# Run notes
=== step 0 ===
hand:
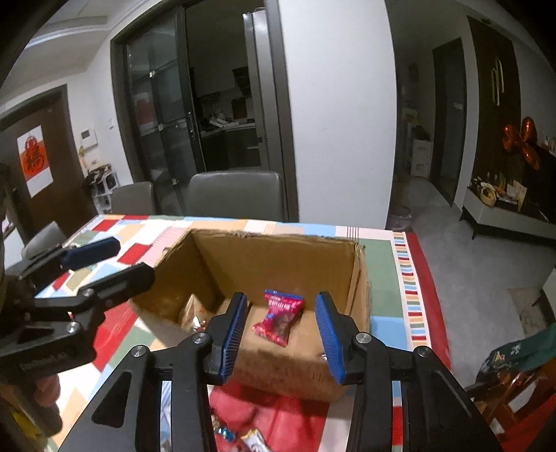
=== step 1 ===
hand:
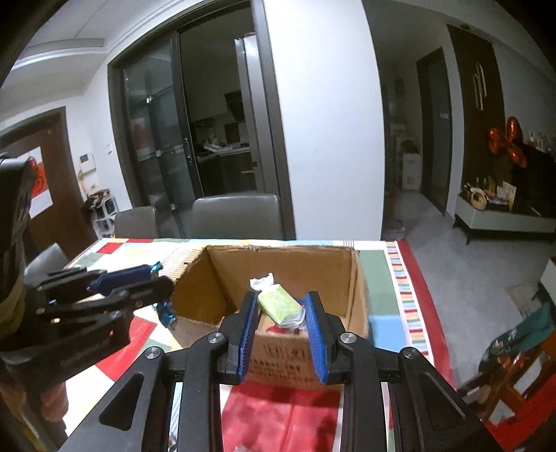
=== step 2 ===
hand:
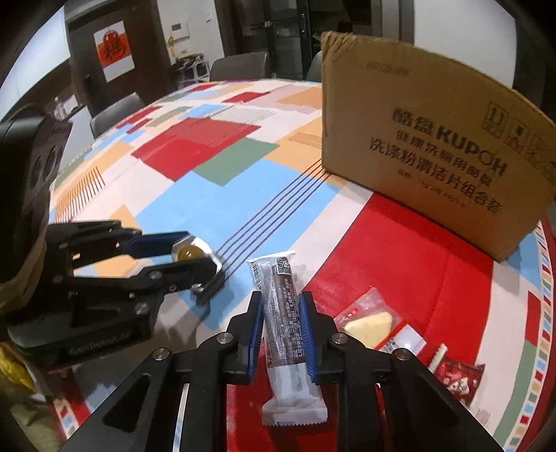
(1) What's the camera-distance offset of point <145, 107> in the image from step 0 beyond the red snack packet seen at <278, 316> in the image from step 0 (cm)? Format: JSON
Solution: {"answer_cm": 102.1}
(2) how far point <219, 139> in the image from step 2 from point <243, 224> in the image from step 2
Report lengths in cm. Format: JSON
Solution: {"answer_cm": 20.4}
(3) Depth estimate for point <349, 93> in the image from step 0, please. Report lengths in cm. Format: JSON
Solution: {"answer_cm": 91.8}
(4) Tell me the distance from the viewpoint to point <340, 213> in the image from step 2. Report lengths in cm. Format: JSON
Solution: {"answer_cm": 19.4}
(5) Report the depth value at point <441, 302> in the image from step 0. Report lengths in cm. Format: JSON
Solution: {"answer_cm": 104.4}
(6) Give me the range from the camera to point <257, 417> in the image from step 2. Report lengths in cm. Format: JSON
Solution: {"answer_cm": 10.1}
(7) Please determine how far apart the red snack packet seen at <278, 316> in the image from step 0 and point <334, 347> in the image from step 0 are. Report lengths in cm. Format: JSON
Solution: {"answer_cm": 23.1}
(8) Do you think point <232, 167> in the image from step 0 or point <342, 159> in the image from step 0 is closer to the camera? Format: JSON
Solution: {"answer": "point <342, 159> in the image from step 0"}
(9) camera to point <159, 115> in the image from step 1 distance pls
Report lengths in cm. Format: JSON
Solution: {"answer_cm": 134.5}
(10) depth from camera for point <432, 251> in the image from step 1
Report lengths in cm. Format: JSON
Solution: {"answer_cm": 157.9}
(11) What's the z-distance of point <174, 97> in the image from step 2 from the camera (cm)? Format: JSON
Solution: {"answer_cm": 71.0}
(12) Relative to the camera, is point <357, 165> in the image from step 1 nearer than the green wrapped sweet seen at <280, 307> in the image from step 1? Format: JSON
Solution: {"answer": false}
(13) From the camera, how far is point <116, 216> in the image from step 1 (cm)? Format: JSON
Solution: {"answer_cm": 87.9}
